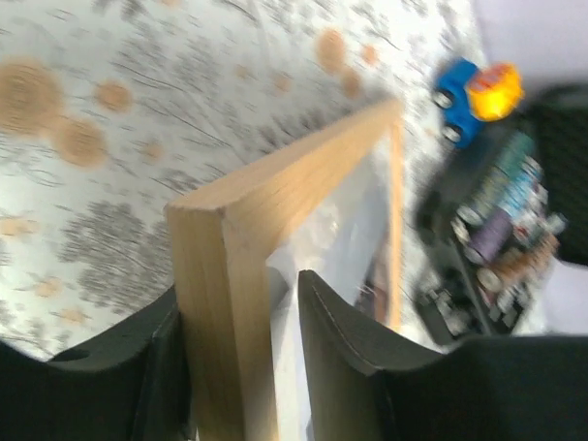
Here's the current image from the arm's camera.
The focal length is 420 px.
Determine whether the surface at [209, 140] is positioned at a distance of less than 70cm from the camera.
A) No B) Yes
B)
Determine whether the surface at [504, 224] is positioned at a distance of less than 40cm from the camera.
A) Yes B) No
B)
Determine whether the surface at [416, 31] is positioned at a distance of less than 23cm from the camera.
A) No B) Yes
A)
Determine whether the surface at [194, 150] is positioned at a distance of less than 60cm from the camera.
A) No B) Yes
B)
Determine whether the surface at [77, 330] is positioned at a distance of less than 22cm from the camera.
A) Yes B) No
B)
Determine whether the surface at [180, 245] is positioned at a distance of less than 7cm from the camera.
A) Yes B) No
B)
